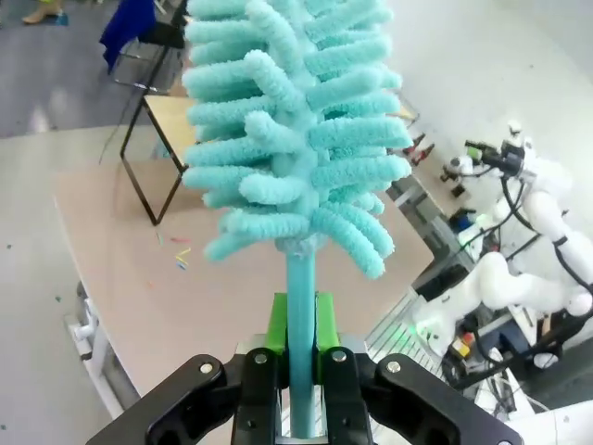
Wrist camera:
Question: From the camera, how far is the fluffy turquoise duster at pixel x=296, y=130?
Answer: That's 9.6cm.

Question: From the camera, how far is point x=420, y=241?
Answer: That's 130.1cm.

Question: From the camera, how far is point x=346, y=129?
Answer: That's 9.7cm.

Question: From the camera, how far is point x=468, y=133?
Answer: That's 312.1cm.

Question: From the camera, how far is point x=68, y=101?
Answer: That's 179.7cm.

Question: From the camera, how far is point x=103, y=258?
Answer: That's 51.3cm.

